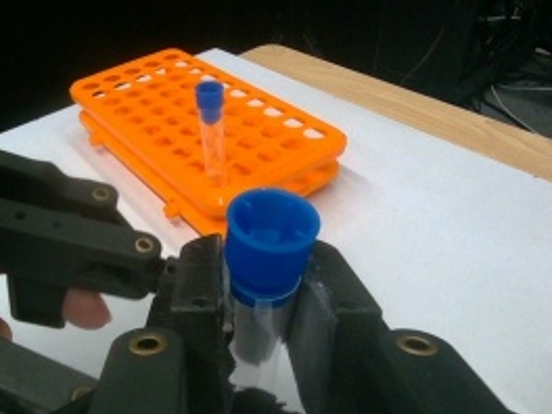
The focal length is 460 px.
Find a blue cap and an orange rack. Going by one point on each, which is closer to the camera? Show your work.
Blue cap: at (274, 224), depth ≈ 8.7 cm
Orange rack: at (139, 118), depth ≈ 37.5 cm
Compare the depths: 8.7 < 37.5
Closer to the camera: blue cap
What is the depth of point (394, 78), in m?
1.455
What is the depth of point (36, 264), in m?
0.132
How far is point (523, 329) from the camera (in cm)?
25.5
